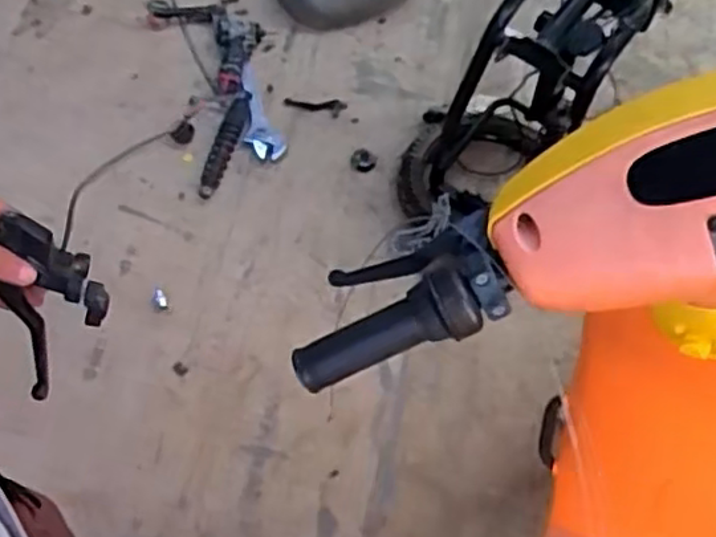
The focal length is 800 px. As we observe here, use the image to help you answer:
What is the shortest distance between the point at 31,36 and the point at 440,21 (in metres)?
0.930

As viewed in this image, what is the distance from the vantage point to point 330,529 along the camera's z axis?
1.343m

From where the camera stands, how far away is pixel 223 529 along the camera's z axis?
1.328 metres

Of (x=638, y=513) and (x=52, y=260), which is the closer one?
(x=52, y=260)

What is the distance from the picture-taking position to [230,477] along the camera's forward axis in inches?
54.00

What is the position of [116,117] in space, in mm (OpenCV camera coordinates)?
(-529, -330, 1721)

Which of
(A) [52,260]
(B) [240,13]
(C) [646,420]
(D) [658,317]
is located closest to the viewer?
(A) [52,260]

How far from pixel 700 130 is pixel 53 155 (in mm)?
1441

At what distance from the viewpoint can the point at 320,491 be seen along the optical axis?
4.500ft

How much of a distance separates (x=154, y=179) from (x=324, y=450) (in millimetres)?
665

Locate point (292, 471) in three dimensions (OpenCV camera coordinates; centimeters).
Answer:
(-11.5, 35.3, 138.2)

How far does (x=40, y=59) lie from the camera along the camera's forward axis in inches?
69.04

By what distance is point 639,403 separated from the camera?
101.2cm

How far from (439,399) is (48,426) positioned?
0.693 meters

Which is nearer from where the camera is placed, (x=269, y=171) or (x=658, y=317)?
(x=658, y=317)

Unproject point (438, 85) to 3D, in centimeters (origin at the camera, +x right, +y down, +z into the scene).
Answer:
(17.7, -40.7, 179.7)

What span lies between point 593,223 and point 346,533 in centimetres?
94.7

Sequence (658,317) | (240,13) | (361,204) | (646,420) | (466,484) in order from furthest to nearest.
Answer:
(240,13) → (361,204) → (466,484) → (646,420) → (658,317)

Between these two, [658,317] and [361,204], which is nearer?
[658,317]

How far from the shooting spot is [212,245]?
158.6 centimetres

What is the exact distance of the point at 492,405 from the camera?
4.859 feet

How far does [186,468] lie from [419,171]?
733mm

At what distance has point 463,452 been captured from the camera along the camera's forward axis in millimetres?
1409
